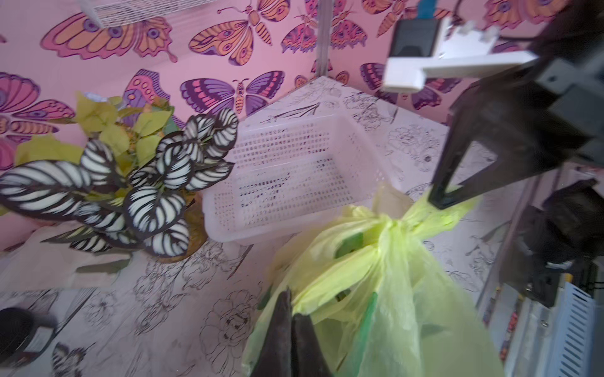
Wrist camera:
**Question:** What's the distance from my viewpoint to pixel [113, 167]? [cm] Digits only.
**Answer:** 22.9

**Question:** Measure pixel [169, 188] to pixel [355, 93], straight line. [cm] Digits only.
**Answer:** 74.7

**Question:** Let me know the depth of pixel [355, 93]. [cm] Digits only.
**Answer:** 80.0

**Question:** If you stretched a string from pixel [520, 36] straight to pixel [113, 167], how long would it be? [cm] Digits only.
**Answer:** 80.9

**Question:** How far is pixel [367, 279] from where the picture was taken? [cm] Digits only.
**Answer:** 13.3

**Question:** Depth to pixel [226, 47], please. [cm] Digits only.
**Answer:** 59.6

